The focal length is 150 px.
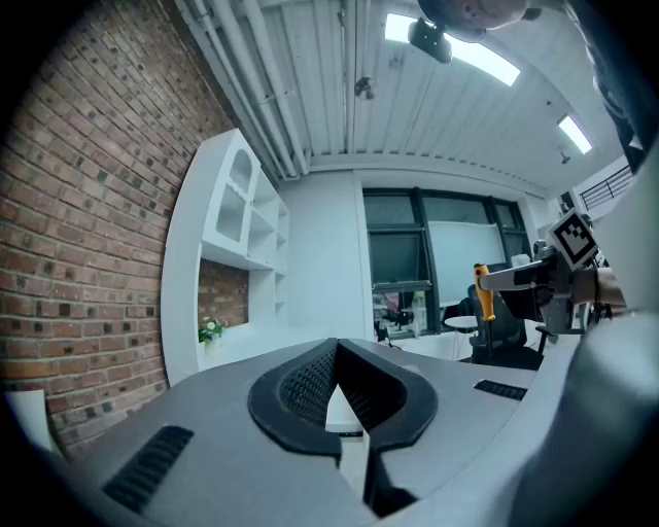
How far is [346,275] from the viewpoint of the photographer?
173.3cm

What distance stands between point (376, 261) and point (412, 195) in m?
1.318

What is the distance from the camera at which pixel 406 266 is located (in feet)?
7.062

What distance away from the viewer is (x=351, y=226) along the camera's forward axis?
6.064ft

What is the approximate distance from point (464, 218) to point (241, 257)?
10.686 ft

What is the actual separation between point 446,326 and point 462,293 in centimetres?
59.4

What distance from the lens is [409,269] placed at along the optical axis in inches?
84.49

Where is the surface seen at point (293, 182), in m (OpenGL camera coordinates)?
(-0.560, 1.111, -1.990)

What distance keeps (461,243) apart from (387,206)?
1.391 m

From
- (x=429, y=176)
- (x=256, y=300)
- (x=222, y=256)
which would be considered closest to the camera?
(x=222, y=256)

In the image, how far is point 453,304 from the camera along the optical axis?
195.0cm

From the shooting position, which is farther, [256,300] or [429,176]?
[429,176]

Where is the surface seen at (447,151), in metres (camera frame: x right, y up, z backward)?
(1.733, 1.703, -1.774)

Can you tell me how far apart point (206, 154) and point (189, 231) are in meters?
0.443

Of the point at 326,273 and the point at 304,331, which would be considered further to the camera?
the point at 326,273

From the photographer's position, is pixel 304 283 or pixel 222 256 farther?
pixel 304 283

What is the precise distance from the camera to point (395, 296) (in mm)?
2057

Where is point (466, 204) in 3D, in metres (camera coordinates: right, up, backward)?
(2.469, 1.088, -2.287)

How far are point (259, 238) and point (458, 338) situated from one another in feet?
7.689

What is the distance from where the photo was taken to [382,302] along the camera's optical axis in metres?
2.045

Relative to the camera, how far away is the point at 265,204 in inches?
49.35

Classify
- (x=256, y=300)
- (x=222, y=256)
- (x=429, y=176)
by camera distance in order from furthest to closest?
1. (x=429, y=176)
2. (x=256, y=300)
3. (x=222, y=256)

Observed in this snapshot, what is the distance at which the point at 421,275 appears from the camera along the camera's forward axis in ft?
6.964
